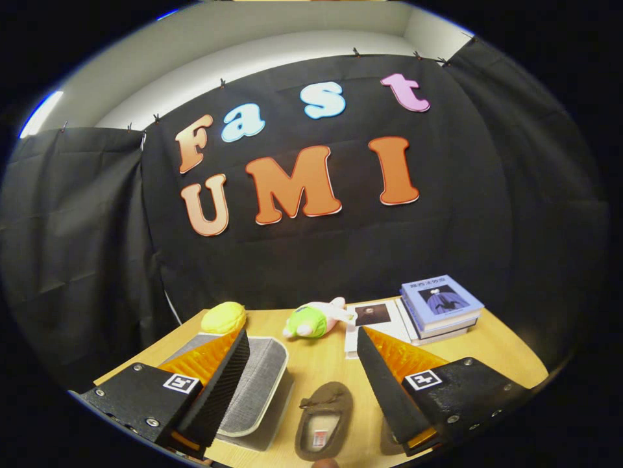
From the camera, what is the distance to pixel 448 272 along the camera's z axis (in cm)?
75.5

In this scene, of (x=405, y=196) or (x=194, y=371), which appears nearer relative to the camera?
(x=194, y=371)

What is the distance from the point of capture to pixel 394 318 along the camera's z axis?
51.0 centimetres

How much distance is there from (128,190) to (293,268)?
1.066 metres

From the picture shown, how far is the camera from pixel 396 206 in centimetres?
76.9

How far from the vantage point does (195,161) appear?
900 millimetres

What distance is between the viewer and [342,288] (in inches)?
33.10

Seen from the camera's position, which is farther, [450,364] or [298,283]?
[298,283]

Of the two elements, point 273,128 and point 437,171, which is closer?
point 437,171

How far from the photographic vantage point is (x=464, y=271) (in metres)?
0.728

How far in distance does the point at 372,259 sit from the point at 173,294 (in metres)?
1.086

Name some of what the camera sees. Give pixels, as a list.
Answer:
- brown shoe (324, 421)
- shut grey storage box (261, 383)

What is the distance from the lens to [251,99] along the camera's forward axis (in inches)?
32.03

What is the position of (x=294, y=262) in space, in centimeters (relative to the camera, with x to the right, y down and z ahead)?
(-7.0, 13.5, 86.2)

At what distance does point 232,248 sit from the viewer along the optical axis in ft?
2.967

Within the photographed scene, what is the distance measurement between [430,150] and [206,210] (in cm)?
103.5

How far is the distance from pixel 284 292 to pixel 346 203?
500mm

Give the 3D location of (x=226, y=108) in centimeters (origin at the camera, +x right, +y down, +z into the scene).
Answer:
(-42.4, -74.4, 84.1)
